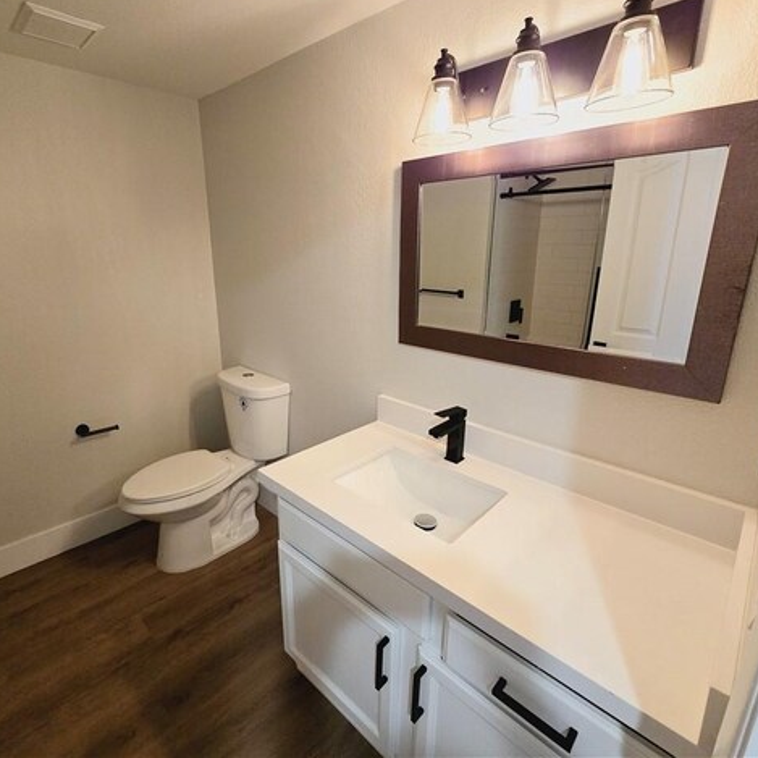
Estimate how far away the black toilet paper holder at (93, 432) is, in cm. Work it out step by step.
Endpoints: (74, 432), (120, 427)
Physical size ~ 21.9 cm
Size in the image = sqrt((120 - 74)**2 + (432 - 427)**2) = 46 px
Focal length ~ 430 px
Depth = focal length * physical size / size in the image = 430 * 21.9 / 46 = 204.7 cm
